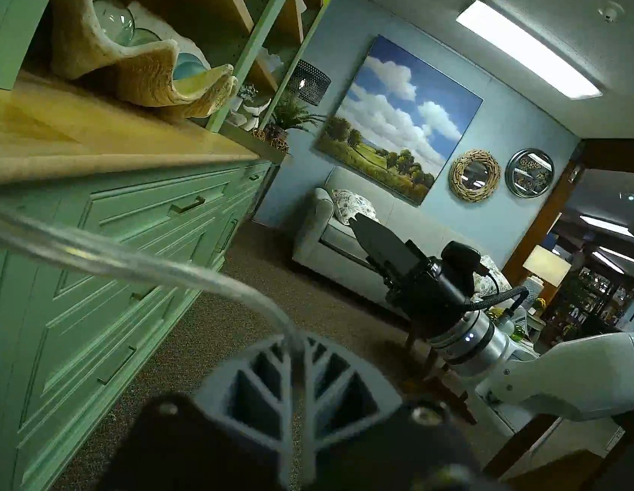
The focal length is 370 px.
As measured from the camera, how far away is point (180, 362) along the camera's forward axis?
4.181ft

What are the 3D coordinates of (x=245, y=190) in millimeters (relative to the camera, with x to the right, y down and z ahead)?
(-309, -239, 1593)

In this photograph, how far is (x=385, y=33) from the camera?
3314 millimetres

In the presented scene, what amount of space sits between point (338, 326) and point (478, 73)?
9.481 ft

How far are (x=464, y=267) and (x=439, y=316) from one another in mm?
70

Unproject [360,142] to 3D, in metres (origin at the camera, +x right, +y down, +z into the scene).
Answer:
(0.435, -1.003, 3.536)

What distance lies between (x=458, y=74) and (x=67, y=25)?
3730mm

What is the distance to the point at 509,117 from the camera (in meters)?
3.619

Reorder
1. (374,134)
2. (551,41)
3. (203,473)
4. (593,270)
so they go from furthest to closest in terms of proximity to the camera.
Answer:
(593,270)
(374,134)
(551,41)
(203,473)

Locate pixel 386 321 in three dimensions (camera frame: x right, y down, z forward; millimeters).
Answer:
(567, 614, 2960)

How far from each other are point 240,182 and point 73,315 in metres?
0.950

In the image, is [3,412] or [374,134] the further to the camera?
[374,134]

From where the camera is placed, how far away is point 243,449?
0.221ft

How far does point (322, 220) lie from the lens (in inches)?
109.01

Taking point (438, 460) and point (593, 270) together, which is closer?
point (438, 460)

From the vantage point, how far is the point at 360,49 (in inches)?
131.11

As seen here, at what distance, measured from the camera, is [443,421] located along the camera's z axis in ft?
0.250

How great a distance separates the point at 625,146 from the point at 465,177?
156.4 cm

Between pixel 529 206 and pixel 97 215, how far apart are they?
4.328 m

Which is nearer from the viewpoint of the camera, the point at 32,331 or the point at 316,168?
the point at 32,331

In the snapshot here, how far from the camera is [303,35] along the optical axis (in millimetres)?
1858

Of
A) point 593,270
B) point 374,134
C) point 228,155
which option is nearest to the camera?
point 228,155

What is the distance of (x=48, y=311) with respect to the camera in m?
0.390
